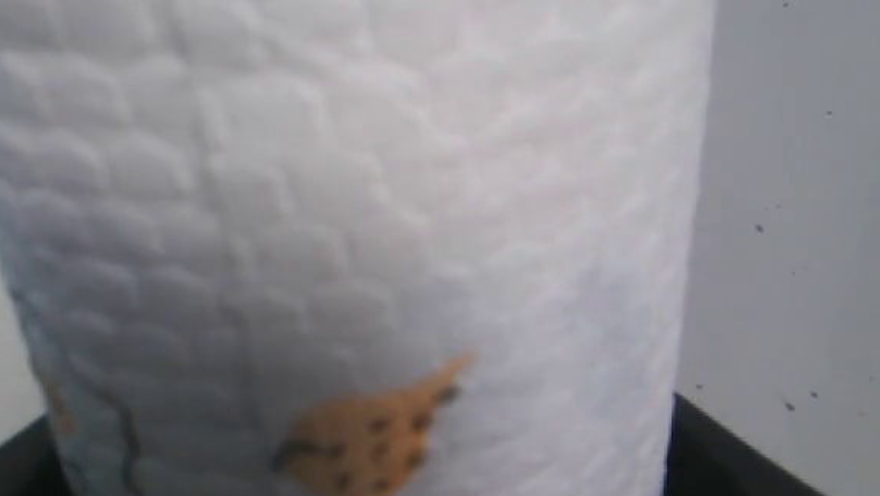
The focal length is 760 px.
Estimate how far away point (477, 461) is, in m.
0.067
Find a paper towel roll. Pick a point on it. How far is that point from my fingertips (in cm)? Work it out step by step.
Where the fingertips would meet: at (381, 429), depth ≈ 12.0 cm
Paper towel roll: at (323, 159), depth ≈ 5.2 cm
Forward = object depth − fingertip depth = 5.2 − 12.0 = -6.8 cm
Right of the fingertips ≈ -0.4 cm
Down from the fingertips ≈ -3.7 cm
Distance = √(forward² + right² + down²) = √((-6.8)² + (-0.4)² + (-3.7)²) = 7.8 cm
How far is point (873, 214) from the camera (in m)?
0.521
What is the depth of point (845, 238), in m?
0.536
